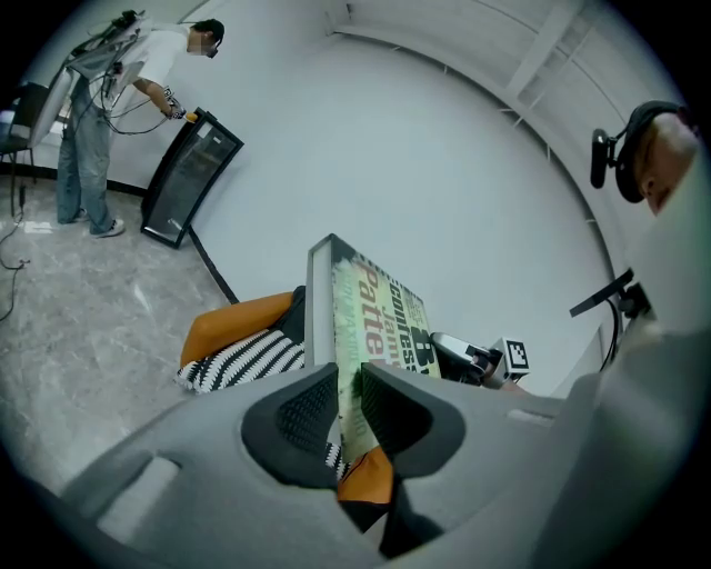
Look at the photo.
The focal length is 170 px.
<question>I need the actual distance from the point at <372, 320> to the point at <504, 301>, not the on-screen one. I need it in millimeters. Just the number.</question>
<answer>1019</answer>
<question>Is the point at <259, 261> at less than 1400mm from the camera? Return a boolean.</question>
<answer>True</answer>
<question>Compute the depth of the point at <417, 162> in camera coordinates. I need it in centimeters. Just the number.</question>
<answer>79.1</answer>
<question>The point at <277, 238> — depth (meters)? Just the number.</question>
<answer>1.015</answer>
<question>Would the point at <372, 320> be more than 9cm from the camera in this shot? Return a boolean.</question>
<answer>True</answer>
